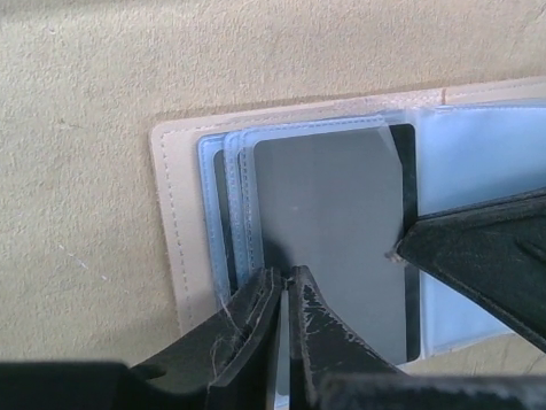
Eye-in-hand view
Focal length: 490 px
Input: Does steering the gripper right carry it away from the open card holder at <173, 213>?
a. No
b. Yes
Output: b
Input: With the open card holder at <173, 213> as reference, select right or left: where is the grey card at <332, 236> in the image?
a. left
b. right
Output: b
